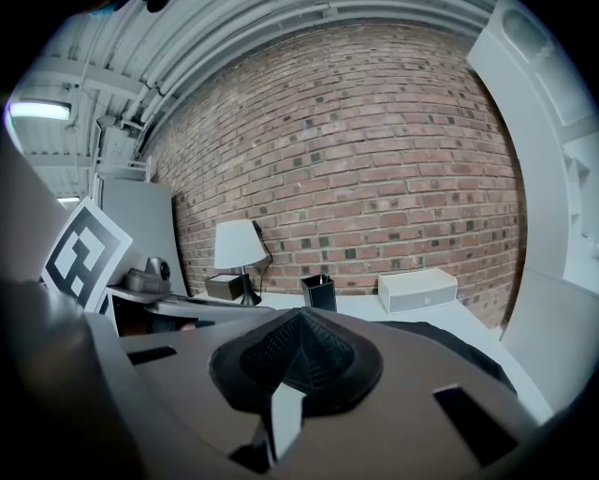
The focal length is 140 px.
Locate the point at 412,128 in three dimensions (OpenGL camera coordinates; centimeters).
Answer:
(45.9, 45.0, -40.1)

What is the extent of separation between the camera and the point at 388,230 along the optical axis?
494 millimetres

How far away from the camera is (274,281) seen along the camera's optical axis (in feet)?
2.24

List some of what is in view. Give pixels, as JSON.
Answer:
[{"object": "backpack", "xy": [449, 342]}]

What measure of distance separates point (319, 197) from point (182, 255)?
44.70 inches

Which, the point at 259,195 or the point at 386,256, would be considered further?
the point at 259,195

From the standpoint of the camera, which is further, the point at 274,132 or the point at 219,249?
the point at 274,132

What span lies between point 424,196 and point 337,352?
62.9 centimetres

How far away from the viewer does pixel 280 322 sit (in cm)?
8.3

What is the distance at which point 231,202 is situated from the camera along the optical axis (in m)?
0.71

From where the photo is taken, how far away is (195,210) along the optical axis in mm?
827

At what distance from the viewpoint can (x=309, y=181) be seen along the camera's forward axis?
569 mm

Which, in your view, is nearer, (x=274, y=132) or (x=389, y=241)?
(x=389, y=241)

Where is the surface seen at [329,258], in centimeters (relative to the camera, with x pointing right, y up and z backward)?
(12.3, -8.3, -58.2)

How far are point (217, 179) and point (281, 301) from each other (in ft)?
2.49

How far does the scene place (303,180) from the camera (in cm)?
57.6

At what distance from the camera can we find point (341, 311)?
1.484ft

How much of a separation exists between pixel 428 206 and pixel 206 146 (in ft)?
4.14
